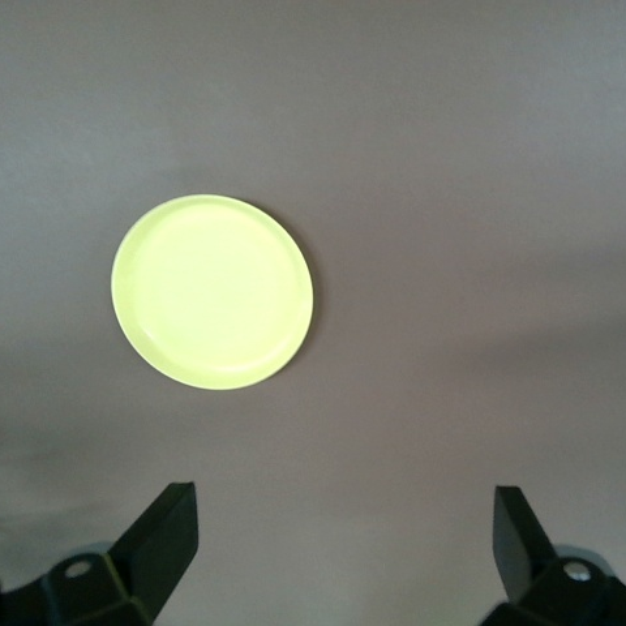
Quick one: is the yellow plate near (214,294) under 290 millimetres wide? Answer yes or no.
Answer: yes
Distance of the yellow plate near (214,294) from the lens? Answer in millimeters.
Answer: approx. 483 millimetres
